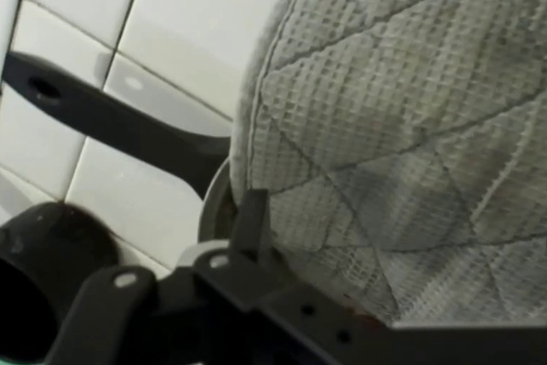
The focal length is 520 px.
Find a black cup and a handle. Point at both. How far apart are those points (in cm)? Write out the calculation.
Black cup: pixel (11, 282), depth ≈ 30.9 cm
Handle: pixel (126, 124), depth ≈ 22.6 cm
Difference across the image ≈ 13.3 cm
Depth difference = 30.9 - 22.6 = 8.3 cm
Distance = √(difference across the image² + depth difference²) = √(13.3² + 8.3²) = 15.7 cm
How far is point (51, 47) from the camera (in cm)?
27.9
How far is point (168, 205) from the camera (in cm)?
30.0
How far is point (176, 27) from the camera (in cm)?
25.6
